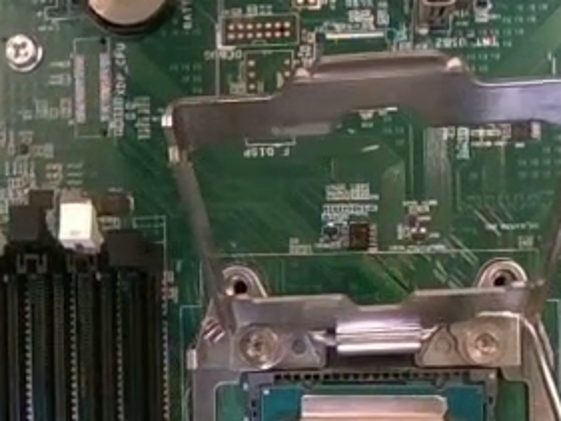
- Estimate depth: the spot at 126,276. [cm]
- 16.7 cm
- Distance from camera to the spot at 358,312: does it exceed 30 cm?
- nope
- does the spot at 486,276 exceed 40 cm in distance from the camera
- nope
